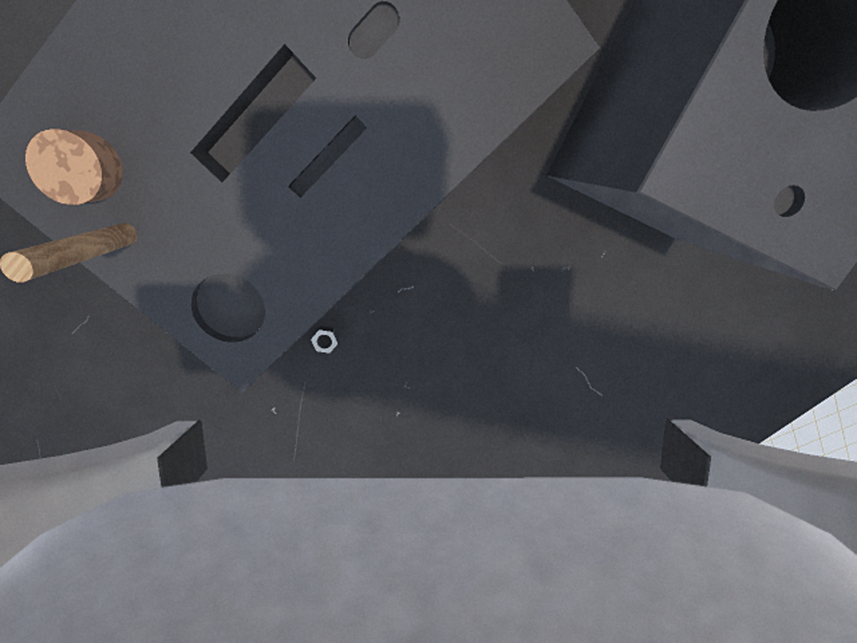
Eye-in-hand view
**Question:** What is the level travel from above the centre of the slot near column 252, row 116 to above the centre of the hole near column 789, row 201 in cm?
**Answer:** 14.0

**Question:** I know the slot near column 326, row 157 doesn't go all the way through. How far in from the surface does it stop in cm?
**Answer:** 0.5

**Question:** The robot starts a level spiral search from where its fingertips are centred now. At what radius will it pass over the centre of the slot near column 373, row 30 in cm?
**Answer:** 9.1

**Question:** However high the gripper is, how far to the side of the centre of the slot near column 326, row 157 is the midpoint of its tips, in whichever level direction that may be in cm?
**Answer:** 6.2

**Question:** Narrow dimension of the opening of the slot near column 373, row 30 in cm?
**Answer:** 0.9

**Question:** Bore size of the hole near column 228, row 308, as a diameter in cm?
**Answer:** 2.5

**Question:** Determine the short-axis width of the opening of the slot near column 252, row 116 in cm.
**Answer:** 1.2

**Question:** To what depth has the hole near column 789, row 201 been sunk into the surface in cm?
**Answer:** 0.3

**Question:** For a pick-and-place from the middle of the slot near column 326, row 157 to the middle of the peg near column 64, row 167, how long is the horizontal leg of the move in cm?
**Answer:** 7.4

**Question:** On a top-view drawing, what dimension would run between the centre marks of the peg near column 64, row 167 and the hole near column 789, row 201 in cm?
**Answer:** 19.0

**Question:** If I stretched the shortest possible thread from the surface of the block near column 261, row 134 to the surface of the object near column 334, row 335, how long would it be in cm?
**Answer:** 0.6

